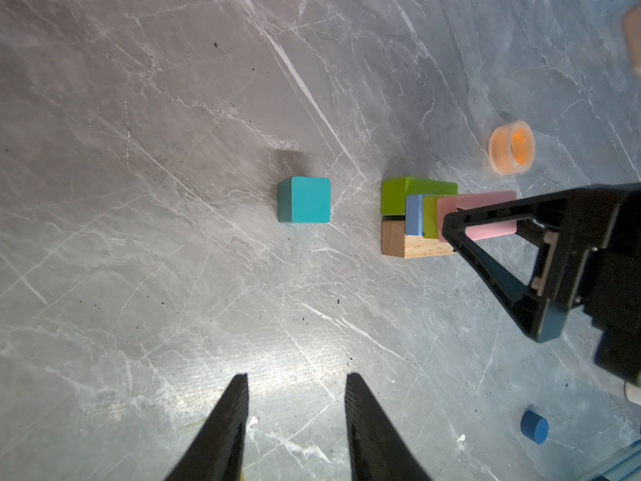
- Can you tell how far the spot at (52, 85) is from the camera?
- 5.5 inches
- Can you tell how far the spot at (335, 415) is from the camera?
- 9.5 inches
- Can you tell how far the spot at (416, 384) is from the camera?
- 11.2 inches
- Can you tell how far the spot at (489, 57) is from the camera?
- 12.2 inches
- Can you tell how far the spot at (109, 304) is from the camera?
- 6.3 inches
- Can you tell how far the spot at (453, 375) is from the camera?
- 12.1 inches
